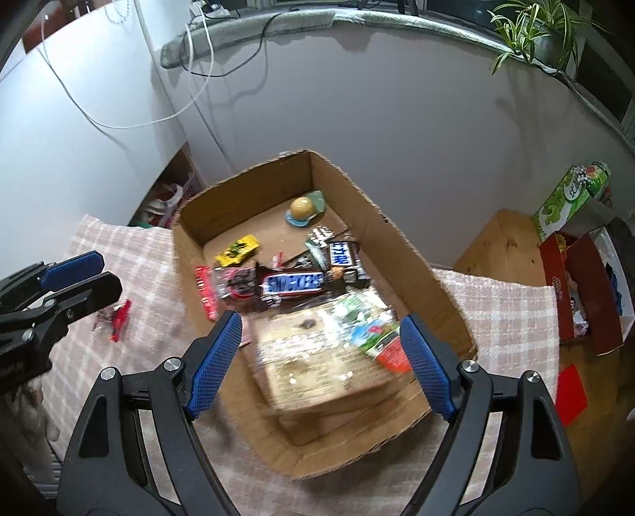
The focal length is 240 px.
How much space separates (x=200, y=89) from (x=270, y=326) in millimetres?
598

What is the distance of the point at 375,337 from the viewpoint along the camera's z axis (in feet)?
0.478

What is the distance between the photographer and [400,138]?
499 mm

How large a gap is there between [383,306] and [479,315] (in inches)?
4.69

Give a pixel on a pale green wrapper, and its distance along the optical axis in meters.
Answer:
[319,200], 0.274 meters

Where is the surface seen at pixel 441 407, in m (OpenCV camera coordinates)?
(0.041, 0.053, 0.062)

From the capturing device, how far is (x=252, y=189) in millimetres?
256

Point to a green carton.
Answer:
[568,197]

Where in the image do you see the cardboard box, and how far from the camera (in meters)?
(401, 254), 0.194 meters

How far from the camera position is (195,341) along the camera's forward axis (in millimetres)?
84

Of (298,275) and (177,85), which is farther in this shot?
(177,85)

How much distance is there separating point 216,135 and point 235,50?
271mm

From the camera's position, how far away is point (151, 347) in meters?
0.207

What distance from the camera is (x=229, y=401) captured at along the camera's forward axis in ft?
0.437

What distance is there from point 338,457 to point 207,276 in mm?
185

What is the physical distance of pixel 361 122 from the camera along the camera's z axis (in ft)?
1.597

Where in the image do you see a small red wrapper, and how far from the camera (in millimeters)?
(119, 316), 206 millimeters

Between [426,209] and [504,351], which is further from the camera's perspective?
[426,209]

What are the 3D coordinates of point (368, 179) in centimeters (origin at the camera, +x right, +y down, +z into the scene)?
(13.2, -19.1, 63.2)

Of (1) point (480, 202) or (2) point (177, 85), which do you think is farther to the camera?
(1) point (480, 202)

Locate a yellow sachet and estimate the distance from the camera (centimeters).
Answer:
(238,250), 24.1 centimeters

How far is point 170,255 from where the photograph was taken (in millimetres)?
264
